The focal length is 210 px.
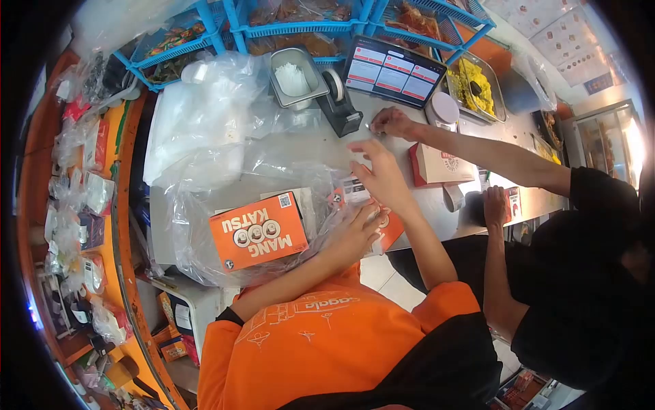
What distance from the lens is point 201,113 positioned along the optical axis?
38.1 cm

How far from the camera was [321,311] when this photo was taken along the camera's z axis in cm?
25.2

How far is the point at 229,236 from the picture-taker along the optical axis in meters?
0.346

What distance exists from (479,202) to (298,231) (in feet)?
1.821

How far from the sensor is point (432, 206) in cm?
52.1

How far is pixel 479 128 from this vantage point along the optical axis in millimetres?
570

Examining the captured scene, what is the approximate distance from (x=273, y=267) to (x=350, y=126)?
1.120 ft

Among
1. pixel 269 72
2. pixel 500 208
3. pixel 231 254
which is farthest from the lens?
pixel 500 208

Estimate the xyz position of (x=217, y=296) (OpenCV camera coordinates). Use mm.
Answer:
(-655, 507, 962)

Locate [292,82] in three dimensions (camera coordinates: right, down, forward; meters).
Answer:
(-0.106, -0.307, 0.451)

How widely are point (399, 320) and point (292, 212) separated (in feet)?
0.812

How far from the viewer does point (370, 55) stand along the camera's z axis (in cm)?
40.3

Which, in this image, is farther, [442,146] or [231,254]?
[442,146]

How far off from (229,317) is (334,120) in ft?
1.557

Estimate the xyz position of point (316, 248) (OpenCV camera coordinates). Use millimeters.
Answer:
(-34, 75, 370)

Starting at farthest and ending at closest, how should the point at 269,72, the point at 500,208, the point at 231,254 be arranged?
the point at 500,208
the point at 269,72
the point at 231,254

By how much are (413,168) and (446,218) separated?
6.66 inches

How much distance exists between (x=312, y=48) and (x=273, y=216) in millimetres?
513

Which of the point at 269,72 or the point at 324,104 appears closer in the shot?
the point at 269,72

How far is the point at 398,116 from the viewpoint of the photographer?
42.7cm

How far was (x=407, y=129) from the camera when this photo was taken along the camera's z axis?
1.362 feet

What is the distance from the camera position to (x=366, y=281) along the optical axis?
1.349m
